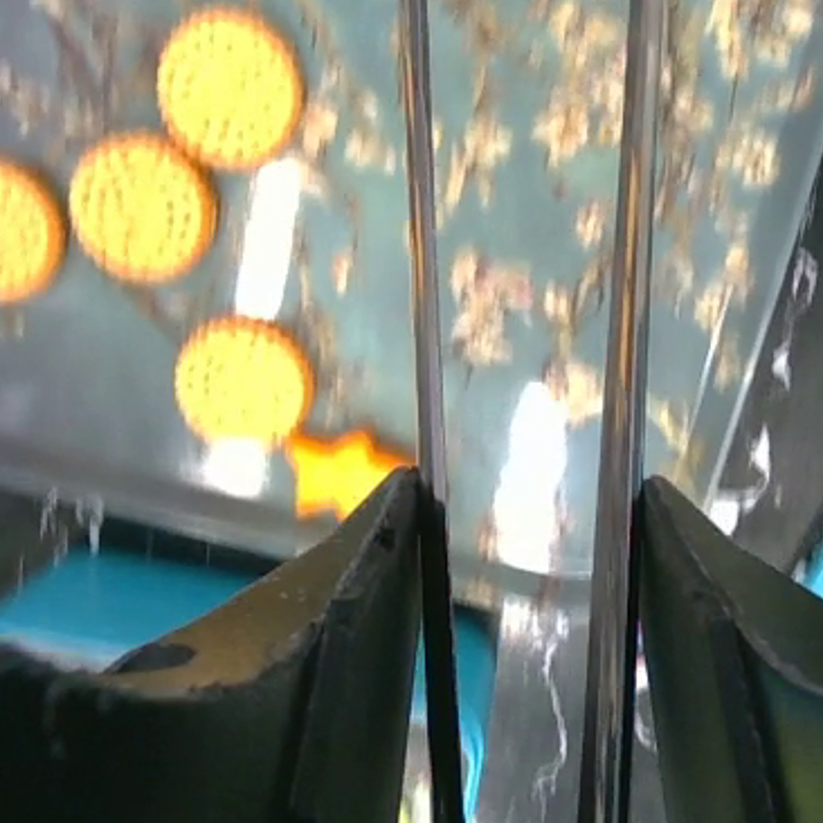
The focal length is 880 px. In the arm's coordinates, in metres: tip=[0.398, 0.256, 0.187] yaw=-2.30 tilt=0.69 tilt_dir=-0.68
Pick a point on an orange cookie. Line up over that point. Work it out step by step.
Orange cookie: pixel (230, 84)
Going straight down, the gripper lands at: (556, 342)
Offset right in the picture ≈ -0.105 m
Offset up in the picture ≈ 0.087 m
Picture right, in the arm's axes = (cos(yaw), sin(yaw)) = (cos(-2.30), sin(-2.30)) = (-0.666, -0.746)
Picture up, in the arm's axes = (-sin(yaw), cos(yaw)) = (0.746, -0.666)
Move = offset right × picture right + offset up × picture up = -0.105 × (-0.666, -0.746) + 0.087 × (0.746, -0.666) = (0.135, 0.020) m
New position = tip + move = (0.398, 0.256) + (0.135, 0.020) = (0.533, 0.276) m
Distance to move = √(0.135² + 0.020²) = 0.136 m
Lined up already (within 0.02 m)? 0.136 ≥ 0.02, so no
